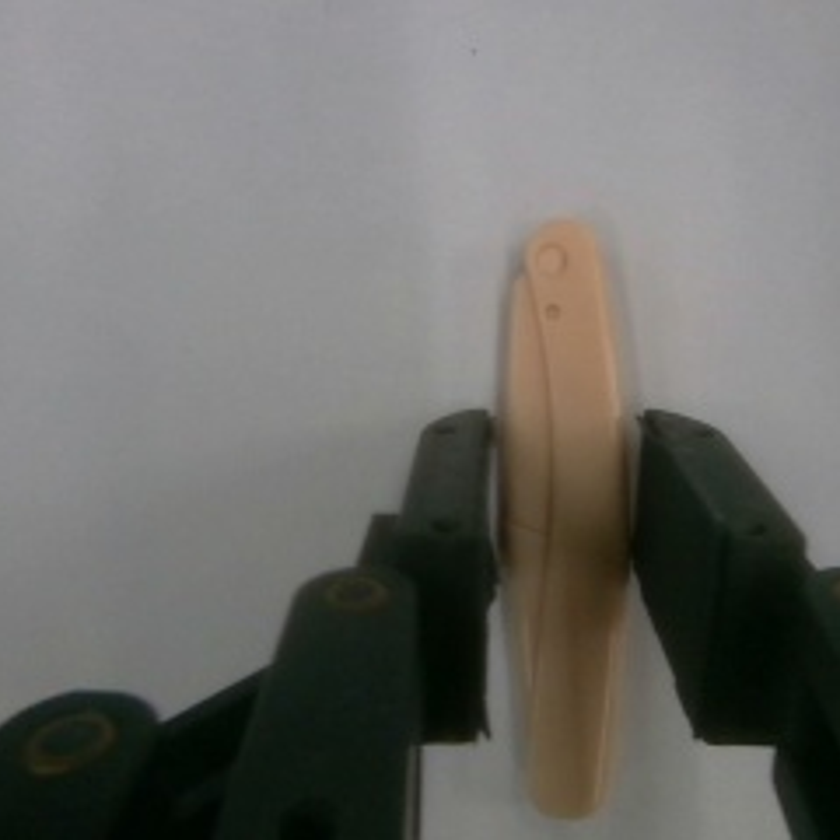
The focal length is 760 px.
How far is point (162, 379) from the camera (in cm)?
11.0
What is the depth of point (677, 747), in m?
0.111
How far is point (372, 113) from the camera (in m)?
0.110
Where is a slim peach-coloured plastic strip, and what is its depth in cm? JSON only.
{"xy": [561, 439], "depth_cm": 8.9}
